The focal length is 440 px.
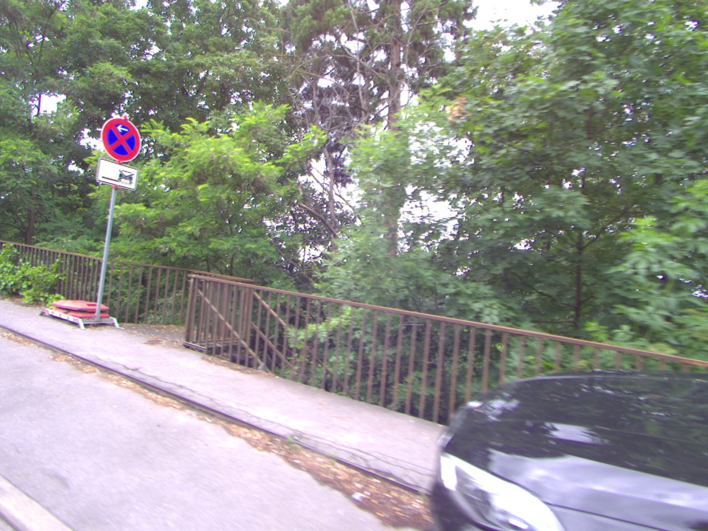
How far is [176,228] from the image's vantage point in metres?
8.17

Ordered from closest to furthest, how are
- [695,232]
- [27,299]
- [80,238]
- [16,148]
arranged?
[695,232]
[27,299]
[16,148]
[80,238]

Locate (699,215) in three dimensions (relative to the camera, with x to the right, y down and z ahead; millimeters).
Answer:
(3307, -462, 4189)

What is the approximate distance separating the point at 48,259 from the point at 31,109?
4.74 metres

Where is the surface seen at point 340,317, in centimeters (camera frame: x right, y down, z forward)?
(-19, 71, 617)

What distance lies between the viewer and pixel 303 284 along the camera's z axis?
644 inches

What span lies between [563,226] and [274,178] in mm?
4857

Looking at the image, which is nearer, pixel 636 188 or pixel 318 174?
pixel 636 188

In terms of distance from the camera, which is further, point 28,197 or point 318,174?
point 318,174

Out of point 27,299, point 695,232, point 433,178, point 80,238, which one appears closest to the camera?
point 695,232

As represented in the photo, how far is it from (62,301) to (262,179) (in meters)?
3.93

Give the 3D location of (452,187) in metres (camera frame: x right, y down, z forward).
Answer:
(1.51, -1.14, 6.69)

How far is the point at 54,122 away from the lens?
33.9ft

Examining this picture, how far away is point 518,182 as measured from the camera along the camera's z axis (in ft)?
16.2

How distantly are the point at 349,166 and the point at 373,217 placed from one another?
0.69 meters

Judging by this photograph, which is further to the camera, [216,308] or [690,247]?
[216,308]

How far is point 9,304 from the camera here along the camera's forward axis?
7.40 meters

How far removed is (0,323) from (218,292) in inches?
114

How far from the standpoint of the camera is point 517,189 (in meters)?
5.12

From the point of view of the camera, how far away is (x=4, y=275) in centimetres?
794

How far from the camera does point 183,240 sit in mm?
7693

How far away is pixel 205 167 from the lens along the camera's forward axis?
7.36 meters

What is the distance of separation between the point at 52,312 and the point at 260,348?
39.8ft
